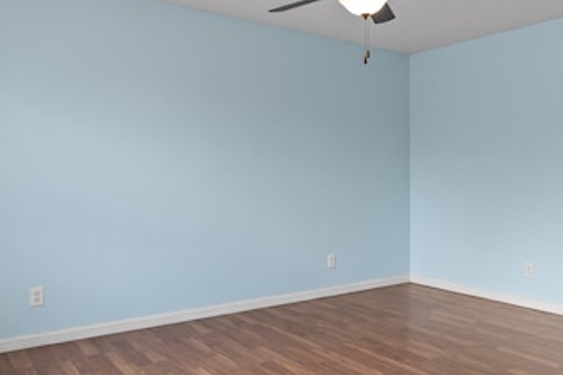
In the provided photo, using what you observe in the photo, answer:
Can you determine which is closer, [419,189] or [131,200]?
[131,200]

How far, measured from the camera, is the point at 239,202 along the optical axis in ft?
15.5

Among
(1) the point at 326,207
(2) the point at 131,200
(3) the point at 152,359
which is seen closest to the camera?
(3) the point at 152,359

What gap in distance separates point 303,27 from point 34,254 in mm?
2872

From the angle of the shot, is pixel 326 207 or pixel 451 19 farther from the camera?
pixel 326 207

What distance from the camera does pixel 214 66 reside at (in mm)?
4558

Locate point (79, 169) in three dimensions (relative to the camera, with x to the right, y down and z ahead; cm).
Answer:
(-142, -13, 402)

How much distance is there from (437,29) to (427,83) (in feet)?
3.10

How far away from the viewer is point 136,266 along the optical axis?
13.9 ft

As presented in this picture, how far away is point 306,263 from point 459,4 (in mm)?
2674

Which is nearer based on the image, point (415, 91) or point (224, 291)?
point (224, 291)

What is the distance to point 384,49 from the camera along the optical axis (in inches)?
219

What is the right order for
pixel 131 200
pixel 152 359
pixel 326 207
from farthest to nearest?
pixel 326 207 > pixel 131 200 > pixel 152 359

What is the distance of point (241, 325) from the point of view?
4.29 meters

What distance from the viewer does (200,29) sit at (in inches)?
176

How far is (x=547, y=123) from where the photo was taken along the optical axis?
440 centimetres

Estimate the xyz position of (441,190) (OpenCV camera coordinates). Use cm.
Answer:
(169, 4, 541)

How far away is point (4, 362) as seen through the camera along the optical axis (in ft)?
11.8

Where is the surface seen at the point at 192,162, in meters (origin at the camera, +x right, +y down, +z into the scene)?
(-0.71, -0.21, 4.47)

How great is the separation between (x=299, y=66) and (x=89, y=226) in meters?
2.33

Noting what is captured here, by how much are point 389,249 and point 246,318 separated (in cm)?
190

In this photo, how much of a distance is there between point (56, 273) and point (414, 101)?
3.85m

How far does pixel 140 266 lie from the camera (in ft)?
14.0
